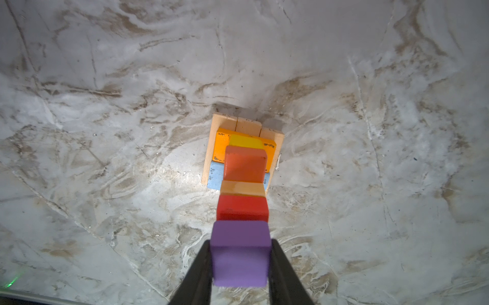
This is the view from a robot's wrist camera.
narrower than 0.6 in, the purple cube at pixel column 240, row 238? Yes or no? No
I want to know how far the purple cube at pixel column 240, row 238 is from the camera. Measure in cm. 8.4 cm
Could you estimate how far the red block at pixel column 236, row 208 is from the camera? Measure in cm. 10.0 cm
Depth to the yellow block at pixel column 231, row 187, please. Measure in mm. 115 mm
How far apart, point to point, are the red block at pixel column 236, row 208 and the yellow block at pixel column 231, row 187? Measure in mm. 17 mm
